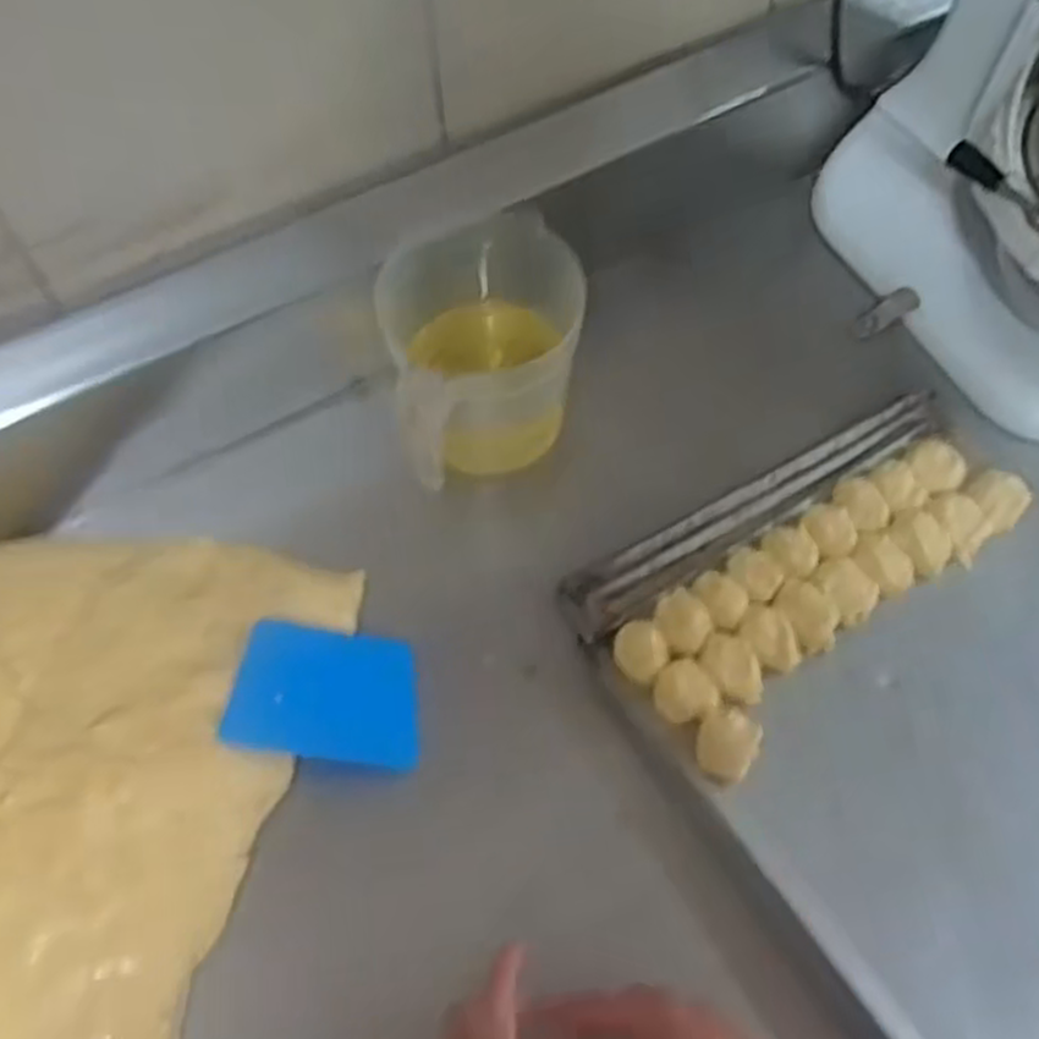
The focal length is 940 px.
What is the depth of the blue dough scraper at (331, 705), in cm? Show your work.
Edge pixels: (224, 708), (419, 738)
True span ≈ 13.5 cm
Apparent span = √((419 − 224)² + (738 − 708)²) = 197 px
Depth = focal length × true span / apparent span = 940 × 13.5 / 197 = 64.4 cm
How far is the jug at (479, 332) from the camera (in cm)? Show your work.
Edge pixels: (484, 218), (483, 476)
True span ≈ 19.5 cm
Apparent span = √((484 − 483)² + (476 − 218)²) = 258 px
Depth = focal length × true span / apparent span = 940 × 19.5 / 258 = 71.0 cm
